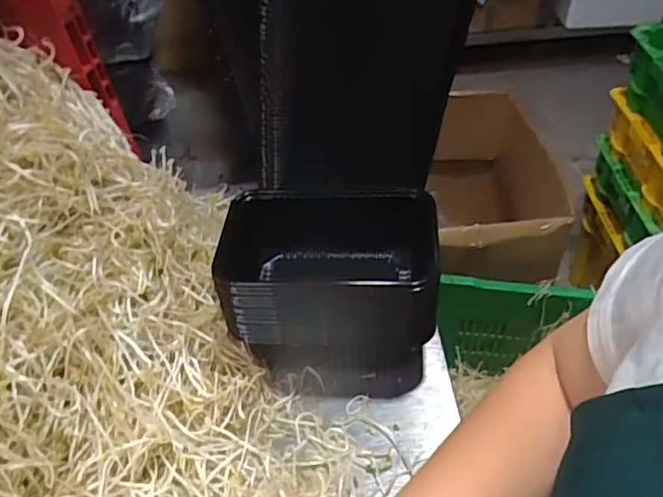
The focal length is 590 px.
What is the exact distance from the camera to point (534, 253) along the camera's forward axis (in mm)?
1187

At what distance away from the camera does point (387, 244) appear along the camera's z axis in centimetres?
55.0

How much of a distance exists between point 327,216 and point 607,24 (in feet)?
7.719

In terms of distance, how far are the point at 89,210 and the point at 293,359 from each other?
22.8 centimetres

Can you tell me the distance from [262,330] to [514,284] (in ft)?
1.844

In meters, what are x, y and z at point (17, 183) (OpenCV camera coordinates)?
(-0.256, -0.053, 0.485)

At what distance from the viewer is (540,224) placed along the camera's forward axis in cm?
113.6

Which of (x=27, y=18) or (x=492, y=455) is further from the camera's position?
(x=27, y=18)

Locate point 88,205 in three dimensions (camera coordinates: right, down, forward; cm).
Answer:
(-21.4, -3.7, 52.4)

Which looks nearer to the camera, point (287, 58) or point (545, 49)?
point (287, 58)

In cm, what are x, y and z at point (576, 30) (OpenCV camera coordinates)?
(99.9, -88.5, 246.8)

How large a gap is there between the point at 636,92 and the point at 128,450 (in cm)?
123.2

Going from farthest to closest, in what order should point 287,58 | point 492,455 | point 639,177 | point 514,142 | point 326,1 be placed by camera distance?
point 514,142 > point 639,177 > point 287,58 > point 326,1 > point 492,455

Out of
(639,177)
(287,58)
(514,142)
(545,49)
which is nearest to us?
(287,58)

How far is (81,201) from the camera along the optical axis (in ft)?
1.716

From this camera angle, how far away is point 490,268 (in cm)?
120.3

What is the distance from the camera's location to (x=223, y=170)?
89.3 cm

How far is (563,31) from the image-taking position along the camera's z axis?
2.453 metres

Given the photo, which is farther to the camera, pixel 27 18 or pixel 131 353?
pixel 27 18

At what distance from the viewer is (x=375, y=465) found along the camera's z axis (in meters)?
0.477

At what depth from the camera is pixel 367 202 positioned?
53.0 centimetres

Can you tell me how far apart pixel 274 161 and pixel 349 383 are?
0.226 metres

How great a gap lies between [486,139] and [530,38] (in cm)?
123.0
